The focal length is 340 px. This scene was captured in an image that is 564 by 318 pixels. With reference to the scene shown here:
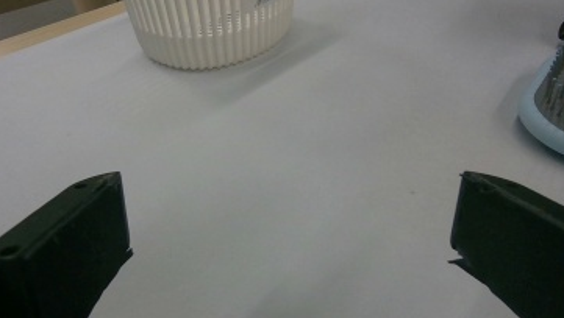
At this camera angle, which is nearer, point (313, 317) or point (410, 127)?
point (313, 317)

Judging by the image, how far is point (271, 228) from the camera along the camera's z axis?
179 mm

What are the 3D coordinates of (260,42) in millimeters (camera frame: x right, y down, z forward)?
(-19, -98, 286)

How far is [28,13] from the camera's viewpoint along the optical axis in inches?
58.78

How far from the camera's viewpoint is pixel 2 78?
0.28m

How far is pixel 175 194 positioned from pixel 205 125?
2.49 inches

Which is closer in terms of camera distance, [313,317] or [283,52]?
[313,317]

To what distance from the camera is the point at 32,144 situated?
224 mm

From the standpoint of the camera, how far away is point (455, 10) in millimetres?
373

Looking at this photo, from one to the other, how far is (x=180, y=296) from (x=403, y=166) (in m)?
0.15

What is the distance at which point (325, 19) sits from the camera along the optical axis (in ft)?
1.19

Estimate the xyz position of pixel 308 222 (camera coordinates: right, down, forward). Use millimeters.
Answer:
(14, 34, 182)

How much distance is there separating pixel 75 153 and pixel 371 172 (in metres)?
0.19

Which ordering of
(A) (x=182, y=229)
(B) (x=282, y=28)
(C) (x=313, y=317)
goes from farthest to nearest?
(B) (x=282, y=28) > (A) (x=182, y=229) > (C) (x=313, y=317)

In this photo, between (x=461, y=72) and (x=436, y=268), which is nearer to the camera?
(x=436, y=268)

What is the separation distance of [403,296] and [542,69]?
0.22m

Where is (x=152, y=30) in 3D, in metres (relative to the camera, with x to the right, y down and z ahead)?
(-0.104, -0.103, 0.266)

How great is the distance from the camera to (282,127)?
0.24 metres

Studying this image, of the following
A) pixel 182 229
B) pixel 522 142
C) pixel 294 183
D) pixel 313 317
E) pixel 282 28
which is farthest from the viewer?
pixel 282 28

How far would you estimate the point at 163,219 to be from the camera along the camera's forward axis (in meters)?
0.18

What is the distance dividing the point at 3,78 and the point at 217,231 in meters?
0.26

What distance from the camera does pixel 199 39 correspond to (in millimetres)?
264

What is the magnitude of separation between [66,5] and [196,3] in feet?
5.67
